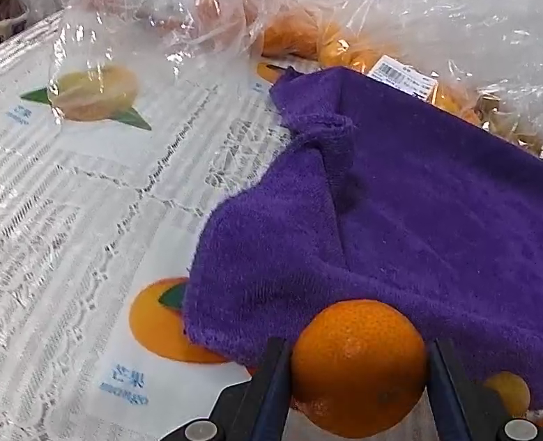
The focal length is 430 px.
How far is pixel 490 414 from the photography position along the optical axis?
0.07m

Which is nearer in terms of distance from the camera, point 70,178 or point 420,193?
point 70,178

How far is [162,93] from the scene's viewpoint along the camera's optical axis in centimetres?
27.0

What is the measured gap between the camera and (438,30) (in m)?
0.37

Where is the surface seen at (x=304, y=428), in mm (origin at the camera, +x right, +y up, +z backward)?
(9, -73, -139)

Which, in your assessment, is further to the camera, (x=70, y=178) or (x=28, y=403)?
(x=70, y=178)

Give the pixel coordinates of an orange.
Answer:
(358, 367)

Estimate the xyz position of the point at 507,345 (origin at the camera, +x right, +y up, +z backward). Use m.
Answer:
(0.095, -0.051, -0.151)

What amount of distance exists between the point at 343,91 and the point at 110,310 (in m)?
0.21

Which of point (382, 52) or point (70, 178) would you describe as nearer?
point (70, 178)

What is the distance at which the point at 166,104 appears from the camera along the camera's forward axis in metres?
0.26

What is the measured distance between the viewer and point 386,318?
0.360 feet

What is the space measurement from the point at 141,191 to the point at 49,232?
50 millimetres

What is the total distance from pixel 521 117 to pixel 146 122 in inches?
13.31

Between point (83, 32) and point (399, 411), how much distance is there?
26.0cm

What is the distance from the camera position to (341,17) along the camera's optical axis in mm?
373

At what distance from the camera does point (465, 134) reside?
1.005ft

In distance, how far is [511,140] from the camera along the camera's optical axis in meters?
0.35

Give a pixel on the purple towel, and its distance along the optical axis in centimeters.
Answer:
(436,231), 24.2 centimeters
